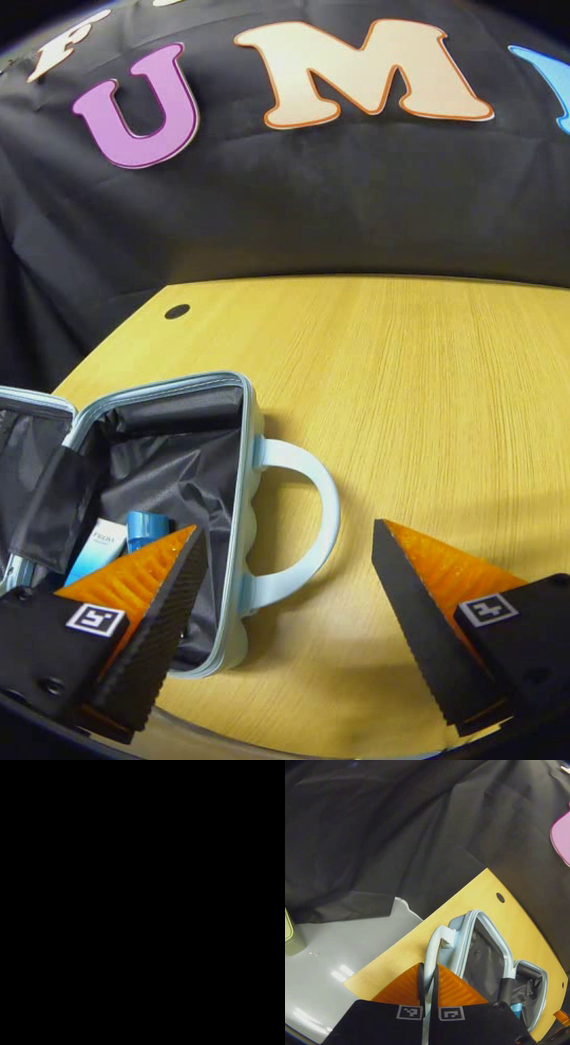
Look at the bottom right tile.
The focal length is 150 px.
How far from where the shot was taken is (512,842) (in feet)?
1.784

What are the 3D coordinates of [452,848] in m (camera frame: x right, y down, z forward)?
(0.127, -0.320, 0.723)

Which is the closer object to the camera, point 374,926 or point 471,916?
point 471,916

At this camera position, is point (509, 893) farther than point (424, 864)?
No

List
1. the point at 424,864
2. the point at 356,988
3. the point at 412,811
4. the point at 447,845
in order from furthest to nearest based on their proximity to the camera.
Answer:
the point at 424,864, the point at 447,845, the point at 412,811, the point at 356,988

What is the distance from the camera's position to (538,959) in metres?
0.496

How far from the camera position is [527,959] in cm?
45.9

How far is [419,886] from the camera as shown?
3.223 ft

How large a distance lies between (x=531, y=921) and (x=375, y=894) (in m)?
0.898

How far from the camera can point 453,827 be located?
0.638 metres

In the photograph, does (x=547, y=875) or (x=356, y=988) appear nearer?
(x=356, y=988)

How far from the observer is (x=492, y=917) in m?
0.495

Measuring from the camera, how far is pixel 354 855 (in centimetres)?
52.1

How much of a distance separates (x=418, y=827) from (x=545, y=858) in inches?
23.78

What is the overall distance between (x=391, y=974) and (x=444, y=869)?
0.714 metres

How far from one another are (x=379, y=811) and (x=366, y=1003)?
543 millimetres

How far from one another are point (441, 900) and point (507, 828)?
652 millimetres

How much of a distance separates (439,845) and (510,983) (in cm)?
74.3

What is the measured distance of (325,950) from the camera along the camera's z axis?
686 mm

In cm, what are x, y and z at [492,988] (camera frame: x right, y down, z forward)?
(13.8, 21.0, 24.9)

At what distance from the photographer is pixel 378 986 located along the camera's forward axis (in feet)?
0.653

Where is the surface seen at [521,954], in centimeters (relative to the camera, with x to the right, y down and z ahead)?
(35.5, 22.4, 45.4)

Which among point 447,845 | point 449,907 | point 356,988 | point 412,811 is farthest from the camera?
point 447,845
